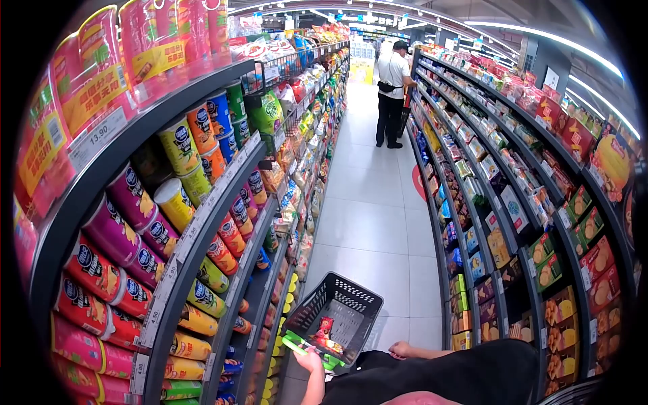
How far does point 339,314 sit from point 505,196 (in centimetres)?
143.6

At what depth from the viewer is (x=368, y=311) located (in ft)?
4.13

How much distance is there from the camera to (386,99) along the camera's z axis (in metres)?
2.41

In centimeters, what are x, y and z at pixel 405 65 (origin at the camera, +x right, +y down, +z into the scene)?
(91.2, -179.9, 200.3)

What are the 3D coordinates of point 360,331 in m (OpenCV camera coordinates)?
(0.199, 0.845, 1.250)

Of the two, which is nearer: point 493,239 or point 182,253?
point 182,253

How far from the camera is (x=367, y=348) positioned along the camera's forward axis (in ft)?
4.06

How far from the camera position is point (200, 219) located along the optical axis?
0.39 m

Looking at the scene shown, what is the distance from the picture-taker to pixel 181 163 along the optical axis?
325mm

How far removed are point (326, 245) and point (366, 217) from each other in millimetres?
497

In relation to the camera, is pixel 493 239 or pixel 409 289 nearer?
pixel 493 239

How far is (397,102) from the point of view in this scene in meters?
2.41

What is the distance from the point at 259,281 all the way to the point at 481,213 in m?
1.62

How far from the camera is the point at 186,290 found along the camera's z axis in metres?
0.32

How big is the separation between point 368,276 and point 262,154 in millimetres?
1406

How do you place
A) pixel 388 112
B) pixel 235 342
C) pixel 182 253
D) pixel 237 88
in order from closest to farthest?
pixel 182 253, pixel 237 88, pixel 235 342, pixel 388 112

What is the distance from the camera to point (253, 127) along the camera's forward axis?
0.69 meters

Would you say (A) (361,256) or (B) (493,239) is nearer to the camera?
(B) (493,239)

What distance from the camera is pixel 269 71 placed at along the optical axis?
1.655ft

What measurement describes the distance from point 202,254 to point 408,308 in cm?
160.6

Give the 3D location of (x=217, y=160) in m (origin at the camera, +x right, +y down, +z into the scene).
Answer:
(-0.271, -0.118, 0.431)

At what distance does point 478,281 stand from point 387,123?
2.42m

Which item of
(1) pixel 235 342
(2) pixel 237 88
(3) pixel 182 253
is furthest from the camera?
(1) pixel 235 342
